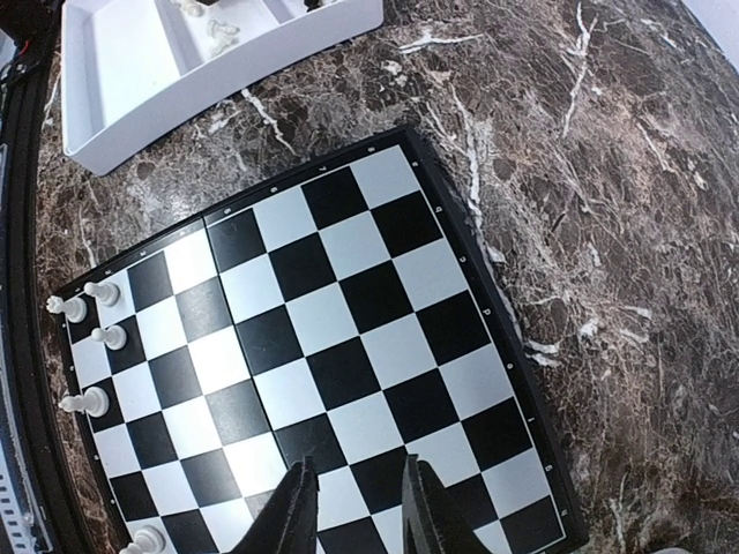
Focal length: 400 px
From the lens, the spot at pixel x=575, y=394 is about 0.205 m away.
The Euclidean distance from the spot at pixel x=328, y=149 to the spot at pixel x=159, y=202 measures 0.126 m.
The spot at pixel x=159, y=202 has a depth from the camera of 0.256 m.
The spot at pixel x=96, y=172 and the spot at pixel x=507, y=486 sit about 0.356 m from each other.
